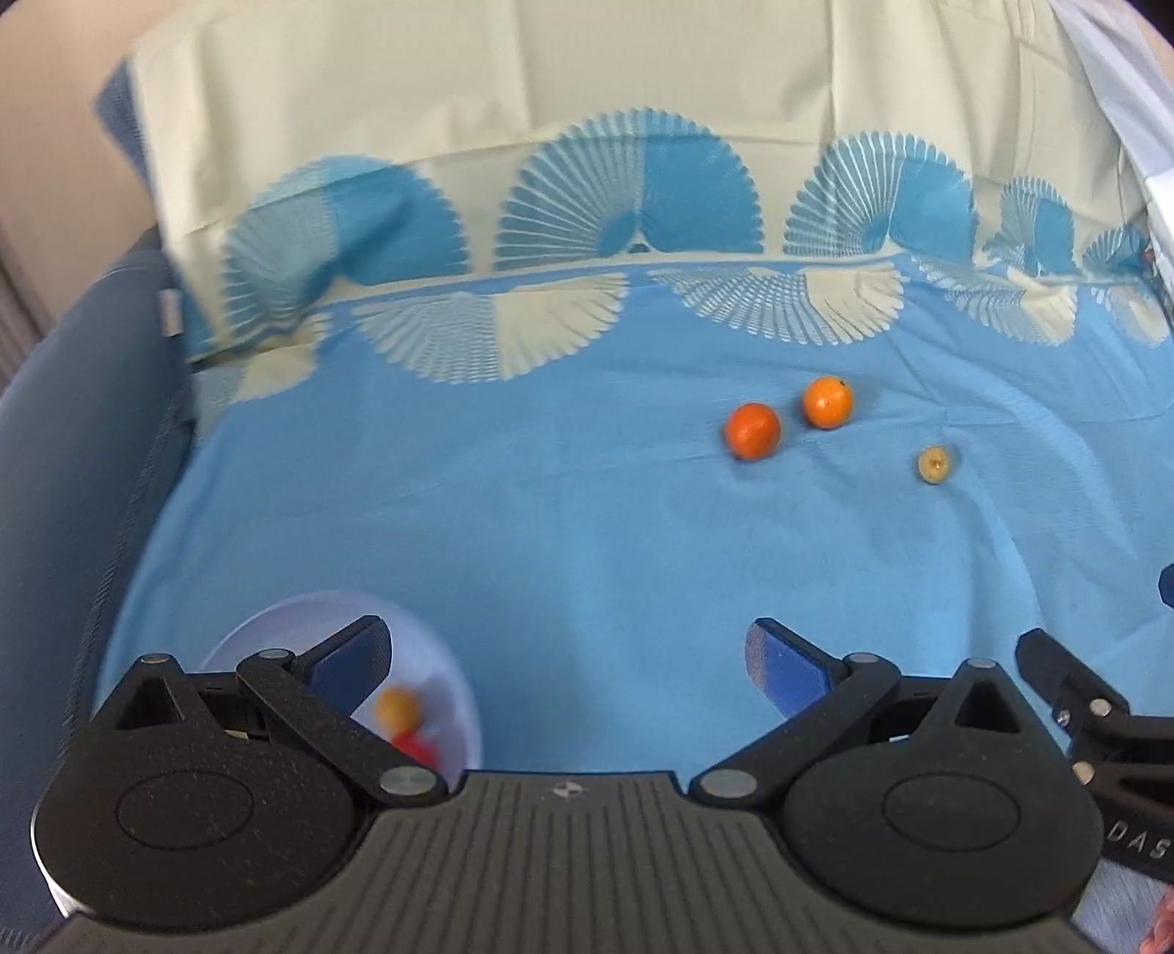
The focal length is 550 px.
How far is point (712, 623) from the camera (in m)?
0.293
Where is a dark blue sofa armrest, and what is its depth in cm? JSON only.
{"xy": [124, 412], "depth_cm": 35.3}
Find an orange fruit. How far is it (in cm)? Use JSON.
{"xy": [752, 428], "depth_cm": 34.1}
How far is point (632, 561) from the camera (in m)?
0.324
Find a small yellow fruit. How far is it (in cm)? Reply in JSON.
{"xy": [935, 459], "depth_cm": 32.6}
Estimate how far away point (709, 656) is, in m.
0.281
